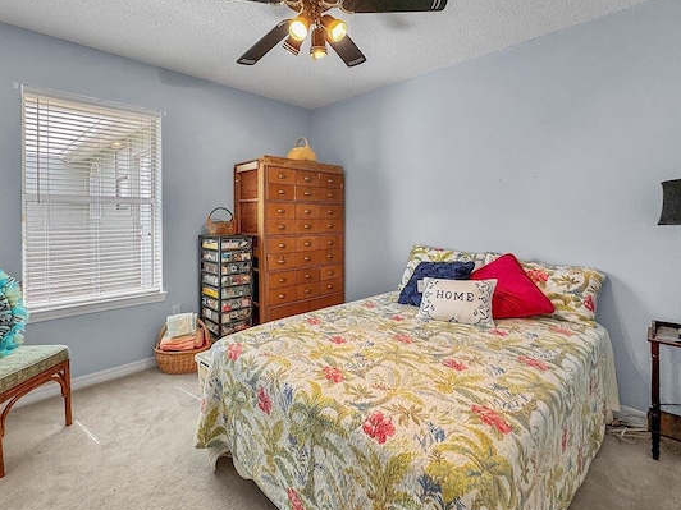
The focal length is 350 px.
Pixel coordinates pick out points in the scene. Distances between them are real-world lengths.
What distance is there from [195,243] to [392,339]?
2.29 meters

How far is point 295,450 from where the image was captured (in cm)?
139

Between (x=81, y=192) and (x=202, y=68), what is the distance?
4.80ft

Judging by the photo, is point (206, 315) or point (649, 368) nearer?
point (649, 368)

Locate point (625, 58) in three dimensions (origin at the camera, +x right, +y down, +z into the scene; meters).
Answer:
(1.82, -1.27, 2.28)

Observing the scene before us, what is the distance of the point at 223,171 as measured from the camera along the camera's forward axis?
138 inches

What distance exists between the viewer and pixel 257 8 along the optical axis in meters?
2.13

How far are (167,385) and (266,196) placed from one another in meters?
1.81

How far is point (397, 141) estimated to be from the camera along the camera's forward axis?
3.49 meters

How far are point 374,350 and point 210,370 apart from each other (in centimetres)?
85

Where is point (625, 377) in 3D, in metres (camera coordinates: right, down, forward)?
(1.85, 0.79, 2.43)

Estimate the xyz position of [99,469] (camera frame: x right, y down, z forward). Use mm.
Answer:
(-1252, 1108, 1817)

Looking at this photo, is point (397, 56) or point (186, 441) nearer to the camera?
point (186, 441)

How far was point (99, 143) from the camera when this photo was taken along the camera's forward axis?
276cm

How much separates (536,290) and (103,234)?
3.30m

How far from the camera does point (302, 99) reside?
388cm

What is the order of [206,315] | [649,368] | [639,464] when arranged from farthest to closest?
[206,315]
[649,368]
[639,464]

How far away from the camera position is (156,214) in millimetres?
3091

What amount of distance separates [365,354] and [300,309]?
2061 millimetres

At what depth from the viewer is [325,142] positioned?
4155 mm

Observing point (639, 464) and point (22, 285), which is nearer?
point (639, 464)

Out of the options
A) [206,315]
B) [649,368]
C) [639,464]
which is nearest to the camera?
[639,464]

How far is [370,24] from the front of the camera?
236 cm
